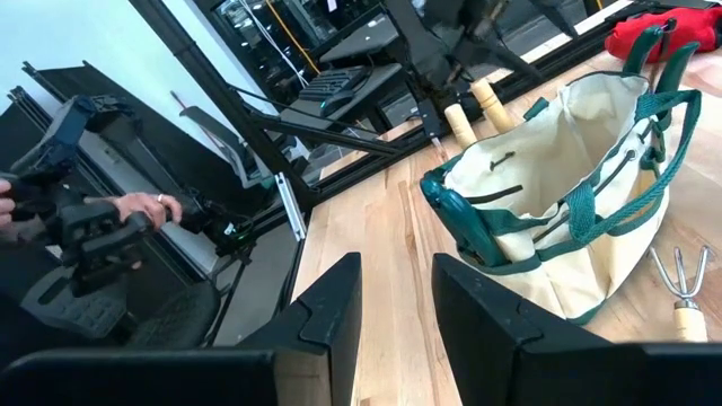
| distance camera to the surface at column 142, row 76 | 3.050 m. |
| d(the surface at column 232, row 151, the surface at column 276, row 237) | 2.189 m. |
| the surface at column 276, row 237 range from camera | 0.838 m. |
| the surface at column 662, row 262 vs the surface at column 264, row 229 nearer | The surface at column 662, row 262. |
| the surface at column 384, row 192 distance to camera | 0.699 m. |
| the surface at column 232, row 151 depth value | 2.810 m. |
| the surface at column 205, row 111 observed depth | 3.150 m. |
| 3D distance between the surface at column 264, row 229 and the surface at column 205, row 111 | 2.675 m. |
